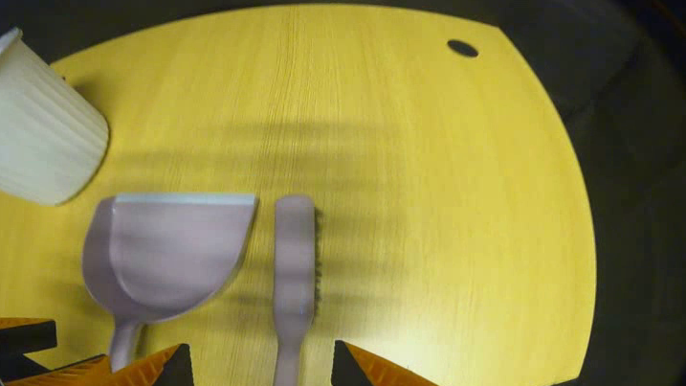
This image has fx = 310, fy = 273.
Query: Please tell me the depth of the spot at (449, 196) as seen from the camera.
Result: 32.8 cm.
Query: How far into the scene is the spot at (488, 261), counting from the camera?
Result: 30.0 cm.
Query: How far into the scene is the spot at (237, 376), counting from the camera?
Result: 23.9 cm.
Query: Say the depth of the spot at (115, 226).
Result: 28.9 cm.
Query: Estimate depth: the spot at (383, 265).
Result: 29.6 cm.
